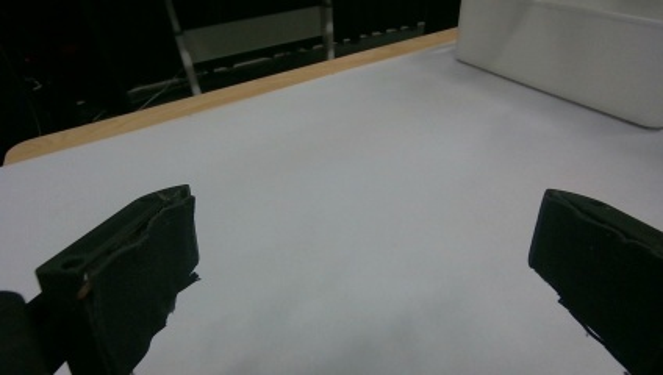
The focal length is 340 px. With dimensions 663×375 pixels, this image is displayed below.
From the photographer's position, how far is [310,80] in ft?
1.517

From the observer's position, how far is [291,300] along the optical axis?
209mm

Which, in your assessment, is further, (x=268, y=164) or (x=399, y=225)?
(x=268, y=164)

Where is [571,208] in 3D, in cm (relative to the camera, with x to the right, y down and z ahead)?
(5.5, 0.5, 7.7)

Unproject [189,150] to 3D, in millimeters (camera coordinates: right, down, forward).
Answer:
(-142, -38, 340)

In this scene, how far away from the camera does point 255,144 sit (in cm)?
34.4

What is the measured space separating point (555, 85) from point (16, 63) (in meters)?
1.925

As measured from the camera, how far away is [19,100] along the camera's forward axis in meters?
1.119

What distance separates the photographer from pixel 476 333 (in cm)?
18.8

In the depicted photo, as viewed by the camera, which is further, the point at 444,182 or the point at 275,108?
the point at 275,108

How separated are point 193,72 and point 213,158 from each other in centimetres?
147.2

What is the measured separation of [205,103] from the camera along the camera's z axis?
461 millimetres

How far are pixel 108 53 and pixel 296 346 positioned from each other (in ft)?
5.034

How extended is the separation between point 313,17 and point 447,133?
1.675m

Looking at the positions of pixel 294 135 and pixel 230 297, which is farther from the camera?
pixel 294 135

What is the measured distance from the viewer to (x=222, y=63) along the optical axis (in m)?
2.069

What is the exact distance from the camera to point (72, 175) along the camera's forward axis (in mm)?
315

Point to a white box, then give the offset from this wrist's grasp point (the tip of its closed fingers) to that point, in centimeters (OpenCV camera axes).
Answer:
[563, 53], offset (24.2, -15.3, 25.1)
